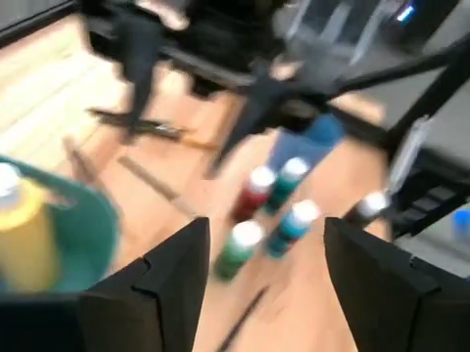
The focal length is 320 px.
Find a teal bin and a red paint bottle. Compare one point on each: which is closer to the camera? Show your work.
Teal bin: at (85, 214), depth ≈ 30.7 cm
Red paint bottle: at (255, 192), depth ≈ 39.3 cm
Compare the depths: 30.7 < 39.3
Closer to the camera: teal bin
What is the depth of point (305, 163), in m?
0.439
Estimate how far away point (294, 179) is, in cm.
42.4
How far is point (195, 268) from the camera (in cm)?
8.6
